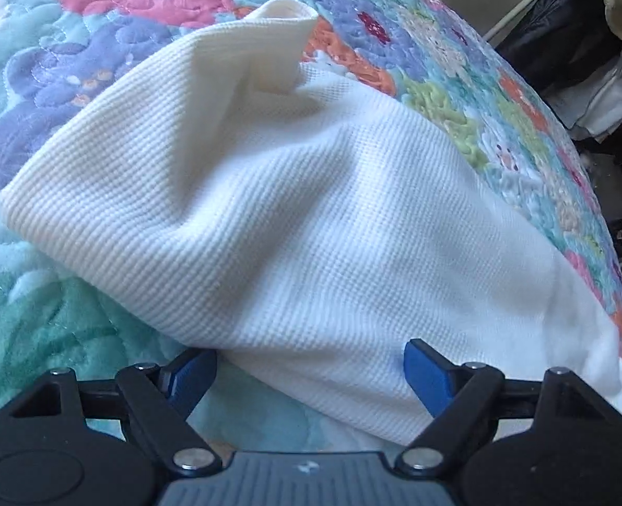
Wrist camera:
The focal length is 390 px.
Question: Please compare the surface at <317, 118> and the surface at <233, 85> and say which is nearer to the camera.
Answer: The surface at <233, 85> is closer.

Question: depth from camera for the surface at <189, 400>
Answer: 10.5 centimetres, roughly.

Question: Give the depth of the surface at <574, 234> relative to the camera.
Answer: The camera is 45.5 centimetres from the surface at <574, 234>.

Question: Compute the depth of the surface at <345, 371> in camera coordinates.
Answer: 14.2 centimetres, roughly.

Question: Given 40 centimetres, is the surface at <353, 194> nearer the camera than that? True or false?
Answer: True.

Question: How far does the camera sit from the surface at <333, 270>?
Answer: Close to 15.1 centimetres.

